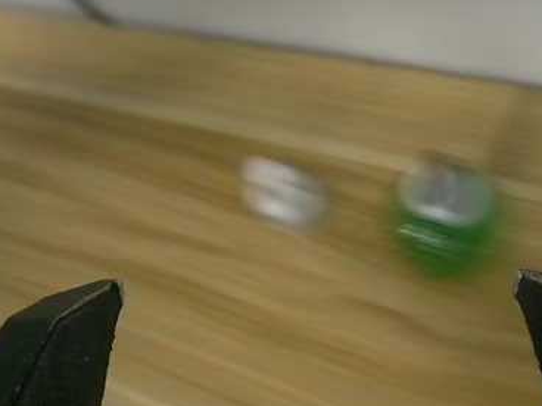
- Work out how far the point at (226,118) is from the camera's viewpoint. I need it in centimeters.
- 36.2 centimeters or so.
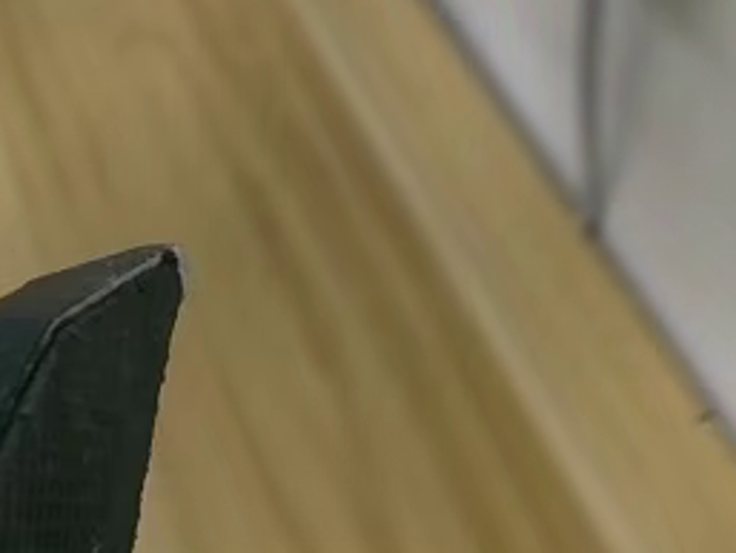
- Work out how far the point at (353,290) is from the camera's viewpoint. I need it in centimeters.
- 47.1 centimeters or so.
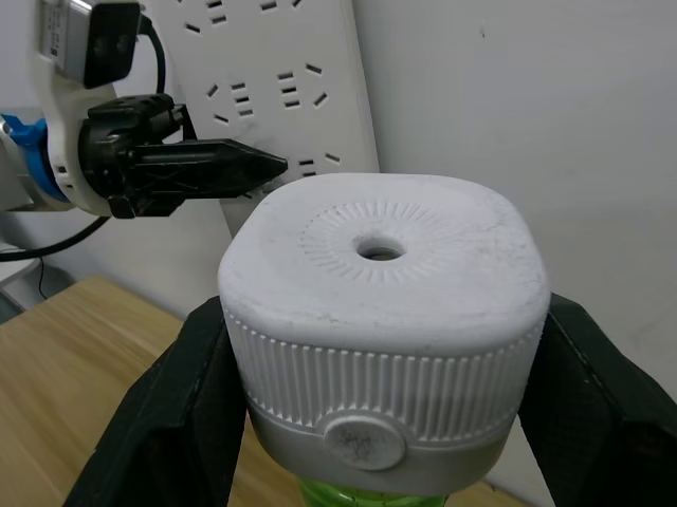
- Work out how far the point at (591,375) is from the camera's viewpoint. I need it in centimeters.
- 6.3 centimeters or so.
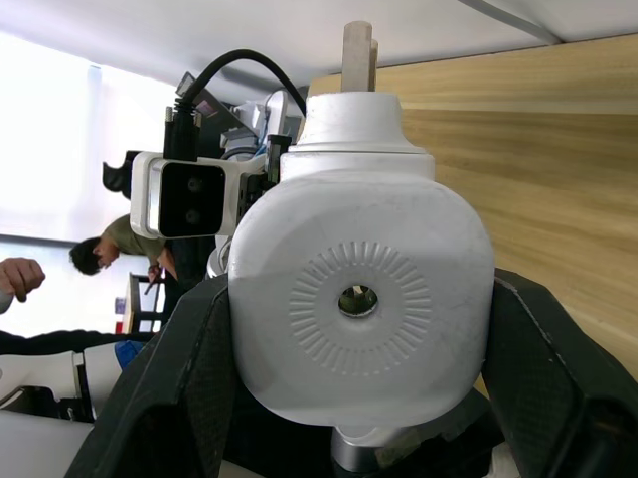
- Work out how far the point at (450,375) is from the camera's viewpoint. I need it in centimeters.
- 8.5 centimeters or so.
